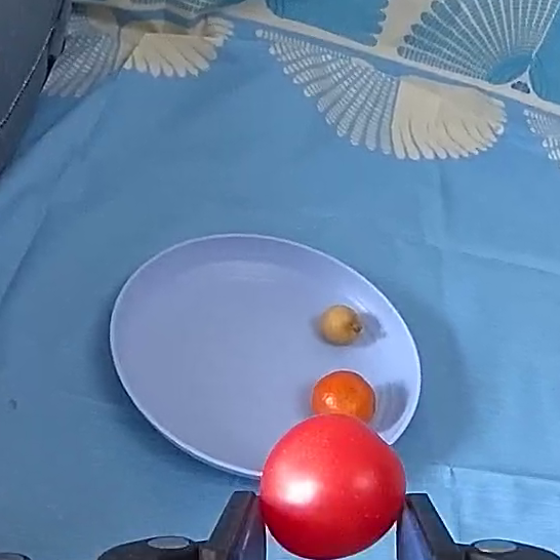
Q: in the image, relative to the plate seen at 222,351, is the red tomato seen at 330,485 left or right?
A: right
Q: Is the red tomato seen at 330,485 supposed to come closer to the camera or go farther from the camera to get to the plate seen at 222,351?
A: farther
Q: Is the plate seen at 222,351 down or up from the red tomato seen at 330,485, going by the image?
A: up
Q: Given a maximum jaw aperture of 0.053 metres, is the red tomato seen at 330,485 too wide to be grasped between the jaws?
A: nope
